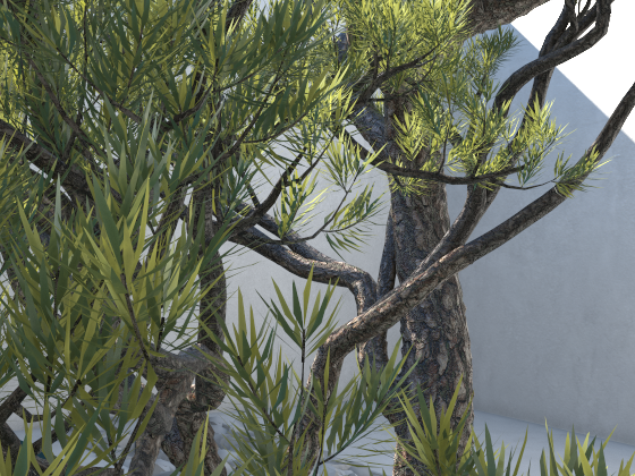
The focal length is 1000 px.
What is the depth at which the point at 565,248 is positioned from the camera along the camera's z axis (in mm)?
5517

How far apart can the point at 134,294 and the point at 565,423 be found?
5.49 meters

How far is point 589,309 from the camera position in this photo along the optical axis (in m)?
5.39

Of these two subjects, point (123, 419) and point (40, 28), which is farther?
point (40, 28)

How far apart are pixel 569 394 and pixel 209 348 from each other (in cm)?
450

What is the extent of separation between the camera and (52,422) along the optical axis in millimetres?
4678

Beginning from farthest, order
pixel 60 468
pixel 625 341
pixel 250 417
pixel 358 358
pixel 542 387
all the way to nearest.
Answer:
pixel 542 387
pixel 625 341
pixel 358 358
pixel 250 417
pixel 60 468

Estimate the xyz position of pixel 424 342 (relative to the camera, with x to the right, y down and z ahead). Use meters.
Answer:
(0.21, 0.21, 2.00)

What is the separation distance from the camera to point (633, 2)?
5.27 m

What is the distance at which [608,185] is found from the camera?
533cm

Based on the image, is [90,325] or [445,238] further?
[445,238]

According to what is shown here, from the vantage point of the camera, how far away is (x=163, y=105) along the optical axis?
1.50 ft

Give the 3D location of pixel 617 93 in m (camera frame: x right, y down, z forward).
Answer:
(1.59, -0.77, 5.32)

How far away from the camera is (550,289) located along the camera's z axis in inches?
219

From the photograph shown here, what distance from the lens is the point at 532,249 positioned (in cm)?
568

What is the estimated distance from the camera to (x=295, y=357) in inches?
222

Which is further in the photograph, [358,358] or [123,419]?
[358,358]

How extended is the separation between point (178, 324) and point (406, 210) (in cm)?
322

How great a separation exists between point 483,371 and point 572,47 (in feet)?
15.3

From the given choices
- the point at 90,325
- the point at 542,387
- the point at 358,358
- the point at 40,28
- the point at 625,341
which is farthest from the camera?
the point at 542,387

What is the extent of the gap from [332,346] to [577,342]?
4028 millimetres

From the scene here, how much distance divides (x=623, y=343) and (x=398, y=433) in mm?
3550

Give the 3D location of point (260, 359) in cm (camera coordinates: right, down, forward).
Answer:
(-2, 4, 30)
